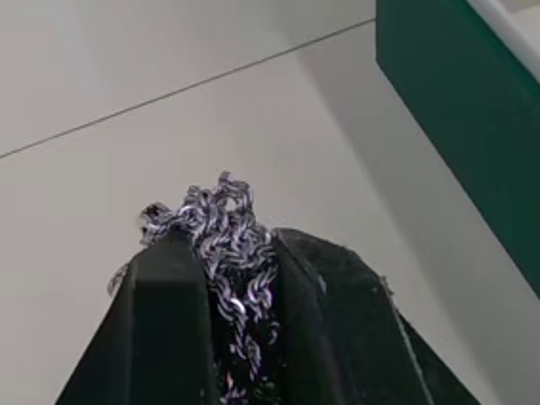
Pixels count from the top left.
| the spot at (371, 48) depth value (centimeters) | 25.7 |
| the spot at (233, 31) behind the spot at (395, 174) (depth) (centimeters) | 4.5 |
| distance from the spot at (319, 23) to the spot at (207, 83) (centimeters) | 4.6 |
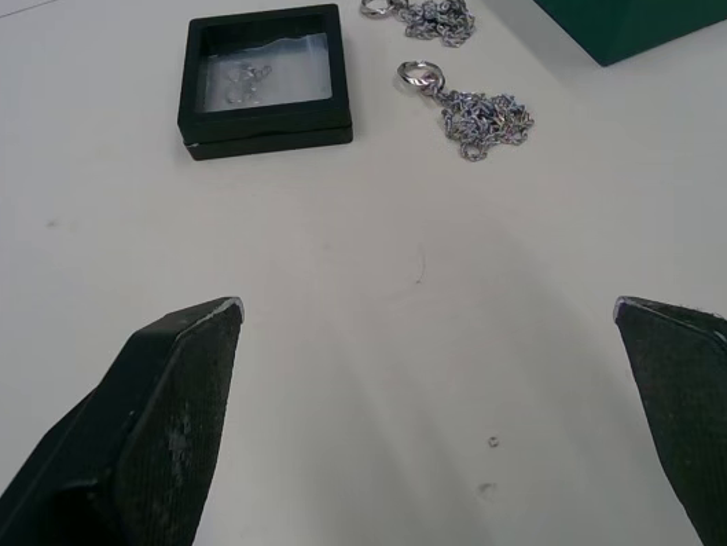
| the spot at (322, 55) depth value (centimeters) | 23.8 |
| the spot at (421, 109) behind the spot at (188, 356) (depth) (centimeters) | 15.0 |
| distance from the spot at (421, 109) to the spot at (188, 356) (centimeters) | 17.7 |
